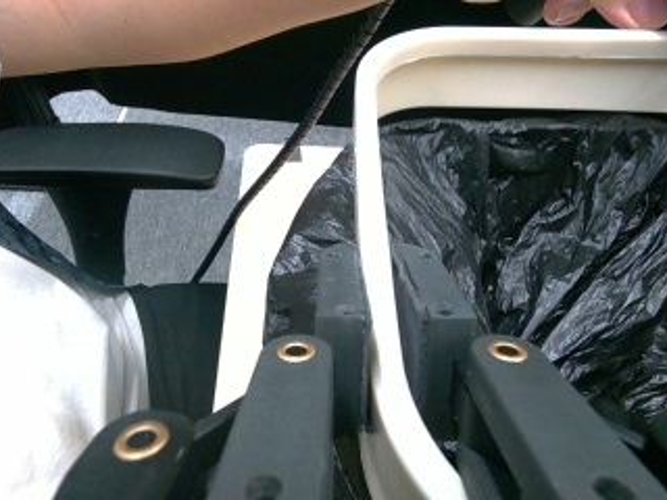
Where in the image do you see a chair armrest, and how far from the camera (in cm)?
(96, 157), 48.9 cm

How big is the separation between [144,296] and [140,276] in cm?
73.2

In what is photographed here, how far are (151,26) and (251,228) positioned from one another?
25.1 centimetres

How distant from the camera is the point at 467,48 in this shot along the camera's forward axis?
0.17 metres

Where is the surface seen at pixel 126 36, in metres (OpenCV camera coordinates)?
(-0.151, -0.156, 0.328)

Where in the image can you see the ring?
(540, 48)

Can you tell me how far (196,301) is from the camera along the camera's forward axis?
561mm

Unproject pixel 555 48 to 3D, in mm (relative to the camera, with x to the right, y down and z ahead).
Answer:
(84, -76, 170)

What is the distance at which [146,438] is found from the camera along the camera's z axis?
6.1 centimetres

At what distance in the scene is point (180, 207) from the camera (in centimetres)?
138.9

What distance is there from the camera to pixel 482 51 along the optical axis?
173 mm

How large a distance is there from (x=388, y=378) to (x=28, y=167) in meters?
0.53

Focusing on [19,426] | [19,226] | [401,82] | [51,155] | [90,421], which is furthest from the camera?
[51,155]

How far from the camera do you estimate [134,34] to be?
0.33 m

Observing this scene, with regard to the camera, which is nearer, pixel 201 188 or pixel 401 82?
pixel 401 82

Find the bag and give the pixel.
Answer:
[603, 228]

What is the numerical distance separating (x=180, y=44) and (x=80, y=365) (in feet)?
0.85

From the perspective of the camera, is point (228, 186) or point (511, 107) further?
point (228, 186)

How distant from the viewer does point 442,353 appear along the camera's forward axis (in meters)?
0.08

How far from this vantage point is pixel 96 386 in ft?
1.20
